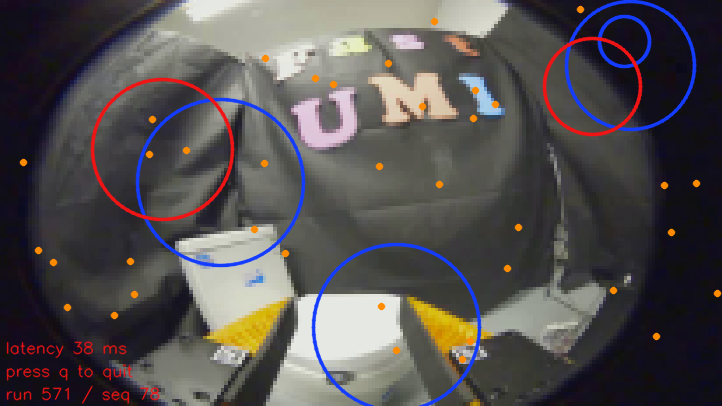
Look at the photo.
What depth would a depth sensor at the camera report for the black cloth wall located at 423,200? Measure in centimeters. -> around 81.3cm
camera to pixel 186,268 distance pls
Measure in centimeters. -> around 37.5cm
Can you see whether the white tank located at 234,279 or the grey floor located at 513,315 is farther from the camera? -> the grey floor
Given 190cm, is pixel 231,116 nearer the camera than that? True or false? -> true
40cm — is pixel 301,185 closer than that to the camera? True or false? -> false
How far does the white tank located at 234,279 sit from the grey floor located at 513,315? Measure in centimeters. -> around 115.3cm
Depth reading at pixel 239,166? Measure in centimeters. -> around 90.2cm
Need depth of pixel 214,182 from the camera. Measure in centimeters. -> around 74.9cm
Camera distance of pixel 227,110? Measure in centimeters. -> around 84.1cm
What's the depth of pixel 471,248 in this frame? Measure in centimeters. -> around 78.5cm
